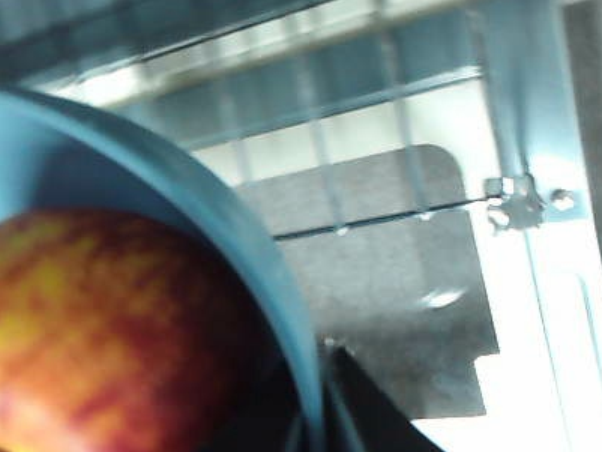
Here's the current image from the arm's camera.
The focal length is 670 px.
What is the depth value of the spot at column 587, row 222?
It's 22.3 cm away.
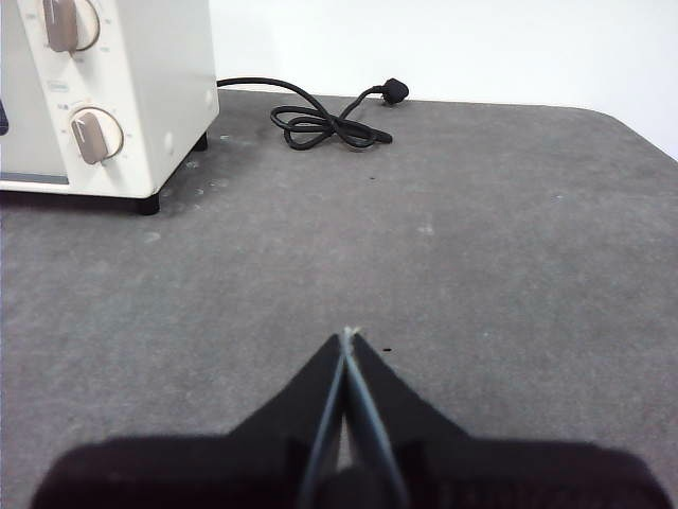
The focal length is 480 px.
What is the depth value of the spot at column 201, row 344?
It's 28.5 cm away.
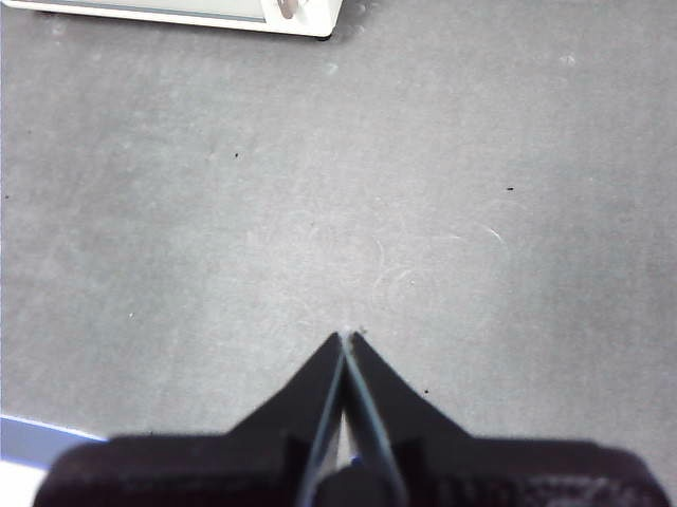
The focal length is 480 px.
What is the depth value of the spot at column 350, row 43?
It's 47.9 cm away.
